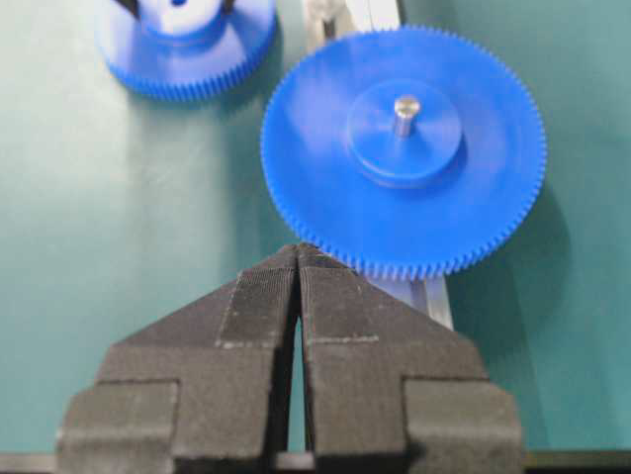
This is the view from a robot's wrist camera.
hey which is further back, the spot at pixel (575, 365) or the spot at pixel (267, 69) the spot at pixel (267, 69)
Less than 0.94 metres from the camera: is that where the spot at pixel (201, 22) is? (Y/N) Y
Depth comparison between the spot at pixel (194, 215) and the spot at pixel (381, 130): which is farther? The spot at pixel (194, 215).
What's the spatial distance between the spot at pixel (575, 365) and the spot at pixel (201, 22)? Just about 0.294 metres.
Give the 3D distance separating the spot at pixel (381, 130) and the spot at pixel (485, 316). About 0.117 metres apart.
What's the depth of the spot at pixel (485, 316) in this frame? Approximately 0.352 metres.
